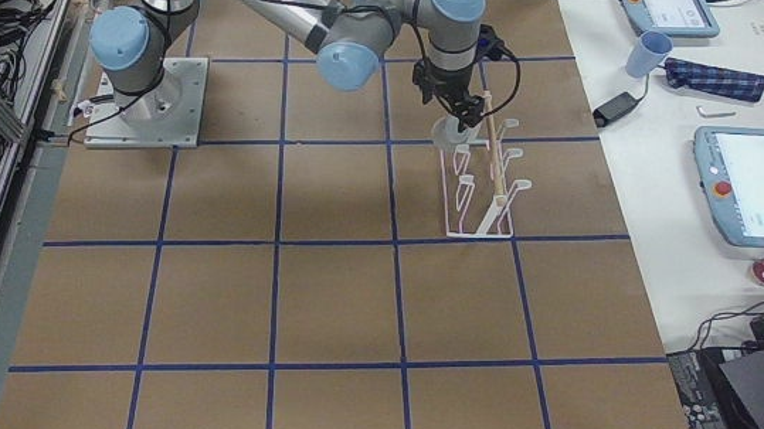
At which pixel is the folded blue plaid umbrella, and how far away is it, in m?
(702, 77), 1.309 m
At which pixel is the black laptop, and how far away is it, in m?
(751, 381), 0.881 m
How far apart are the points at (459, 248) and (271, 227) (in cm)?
38.5
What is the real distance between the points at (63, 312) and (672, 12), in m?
1.665
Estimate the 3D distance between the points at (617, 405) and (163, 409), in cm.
78.7
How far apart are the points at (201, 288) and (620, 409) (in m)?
0.780
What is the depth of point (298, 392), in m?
0.922
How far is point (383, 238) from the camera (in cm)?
106.0
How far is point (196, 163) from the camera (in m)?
1.153
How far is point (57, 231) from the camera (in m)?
1.071
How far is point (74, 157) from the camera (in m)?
1.157
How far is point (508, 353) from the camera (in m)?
0.951
